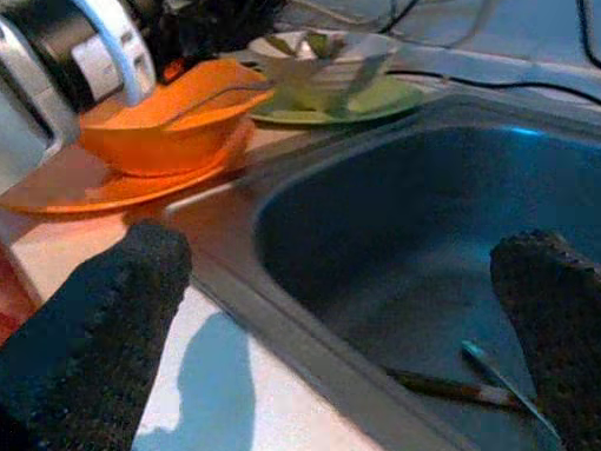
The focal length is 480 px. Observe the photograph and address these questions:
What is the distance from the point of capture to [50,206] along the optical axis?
0.313 m

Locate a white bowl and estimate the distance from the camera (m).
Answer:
(315,61), 0.441 m

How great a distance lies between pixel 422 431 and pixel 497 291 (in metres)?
0.103

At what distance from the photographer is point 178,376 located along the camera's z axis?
0.693 ft

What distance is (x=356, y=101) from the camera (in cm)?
49.6

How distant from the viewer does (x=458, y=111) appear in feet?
1.664

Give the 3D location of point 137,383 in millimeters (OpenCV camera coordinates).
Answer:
(-26, 25, 78)

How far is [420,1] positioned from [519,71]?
0.155 metres

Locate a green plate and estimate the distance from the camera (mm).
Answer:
[377, 101], 492 mm

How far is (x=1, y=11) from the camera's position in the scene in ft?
0.567

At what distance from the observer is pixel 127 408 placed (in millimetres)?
76

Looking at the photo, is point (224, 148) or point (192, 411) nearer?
point (192, 411)

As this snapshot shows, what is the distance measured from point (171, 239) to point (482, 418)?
391mm

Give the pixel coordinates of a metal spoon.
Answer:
[230, 88]

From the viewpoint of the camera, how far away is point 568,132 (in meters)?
0.445

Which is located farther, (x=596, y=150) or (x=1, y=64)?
(x=596, y=150)

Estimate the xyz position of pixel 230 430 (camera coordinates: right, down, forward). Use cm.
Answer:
(-2.7, 7.9, 18.8)

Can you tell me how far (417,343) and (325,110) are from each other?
0.257 m

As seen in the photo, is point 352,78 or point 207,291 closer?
point 207,291

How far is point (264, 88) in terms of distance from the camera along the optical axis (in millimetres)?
365
